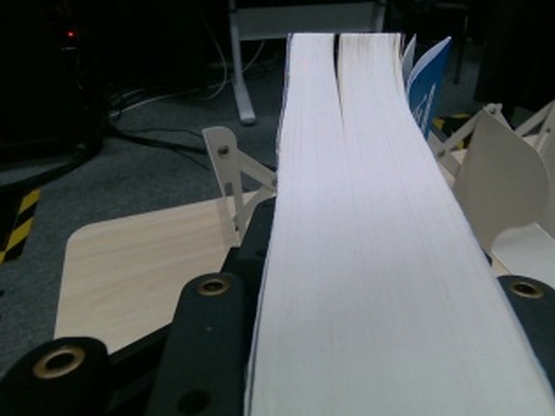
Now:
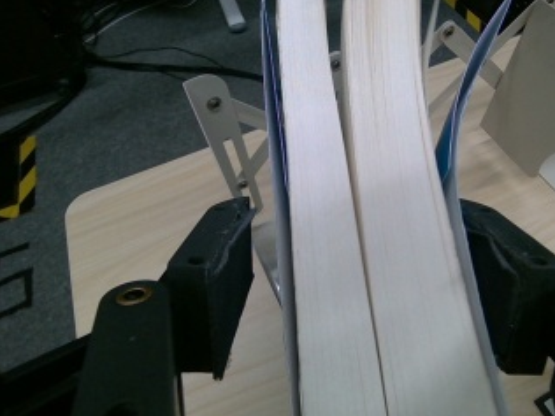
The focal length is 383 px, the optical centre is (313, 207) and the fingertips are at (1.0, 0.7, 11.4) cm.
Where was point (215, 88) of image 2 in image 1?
[226, 138]
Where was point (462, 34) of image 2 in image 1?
[432, 135]
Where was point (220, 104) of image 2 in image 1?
[228, 152]
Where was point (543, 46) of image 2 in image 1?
[488, 145]
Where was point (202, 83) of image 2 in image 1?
[217, 133]
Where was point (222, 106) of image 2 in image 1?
[229, 154]
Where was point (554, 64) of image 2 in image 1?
[496, 159]
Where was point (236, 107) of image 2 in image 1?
[240, 158]
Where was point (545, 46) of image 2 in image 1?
[489, 145]
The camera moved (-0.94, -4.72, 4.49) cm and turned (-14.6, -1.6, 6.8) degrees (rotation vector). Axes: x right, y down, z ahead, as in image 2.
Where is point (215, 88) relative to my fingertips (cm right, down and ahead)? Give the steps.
In image 1: (226, 138)
Lens distortion: small
Corrected for the turn = (226, 138) rotated by (14.6, 1.6, -6.8) degrees = (217, 42)
Shift in y = 42 - 88 = -46 px
Pixels from centre = 42 - 207 = -165 px
Depth = (focal length * move down - pixels from centre * move ahead) / shift = (383 * (-4.72) - (-165) * 4.49) / (-46) = (-1807.76 - (-740.85)) / (-46) = -1066.91 / (-46) = 23.2 cm
Right of the camera = (x - centre x) * depth / focal length = (215 - 313) * 23.2 / 383 = -5.9 cm
Down from the camera = (y - centre y) * depth / focal length = (88 - 207) * 23.2 / 383 = -7.2 cm
From the fingertips = (right, down, depth) - fingertips = (-5.9, -7.2, 23.2) - (1.0, 0.7, 11.4) = (-6.9, -7.9, 11.8) cm
Between the fingers? no
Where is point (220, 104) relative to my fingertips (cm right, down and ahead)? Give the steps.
In image 1: (228, 152)
Lens distortion: small
Corrected for the turn = (228, 152) rotated by (14.6, 1.6, -6.8) degrees = (221, 58)
Shift in y = 58 - 104 = -46 px
Pixels from centre = 58 - 207 = -149 px
Depth = (focal length * move down - pixels from centre * move ahead) / shift = (383 * (-4.72) - (-149) * 4.49) / (-46) = (-1807.76 - (-669.01)) / (-46) = -1138.75 / (-46) = 24.8 cm
Right of the camera = (x - centre x) * depth / focal length = (220 - 313) * 24.8 / 383 = -6.0 cm
Down from the camera = (y - centre y) * depth / focal length = (104 - 207) * 24.8 / 383 = -6.7 cm
From the fingertips = (right, down, depth) - fingertips = (-6.0, -6.7, 24.8) - (1.0, 0.7, 11.4) = (-7.0, -7.4, 13.4) cm
Between the fingers? no
